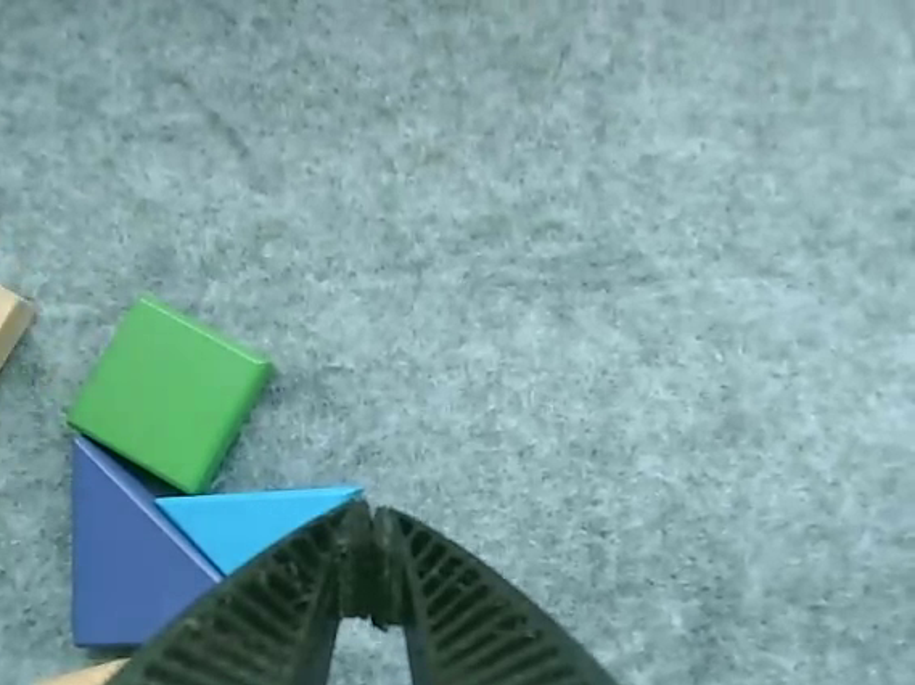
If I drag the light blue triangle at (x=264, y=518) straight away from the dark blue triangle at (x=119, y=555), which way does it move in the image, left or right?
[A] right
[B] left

A

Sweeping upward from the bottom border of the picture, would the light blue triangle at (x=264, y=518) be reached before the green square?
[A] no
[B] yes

B

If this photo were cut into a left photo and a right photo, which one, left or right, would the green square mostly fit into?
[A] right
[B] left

B

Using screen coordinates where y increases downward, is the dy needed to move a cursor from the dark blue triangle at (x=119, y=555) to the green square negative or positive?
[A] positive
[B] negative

B

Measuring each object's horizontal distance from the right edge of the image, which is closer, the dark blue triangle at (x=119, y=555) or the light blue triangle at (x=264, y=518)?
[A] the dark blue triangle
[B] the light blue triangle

B

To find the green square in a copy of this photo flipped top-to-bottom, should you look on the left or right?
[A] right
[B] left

B

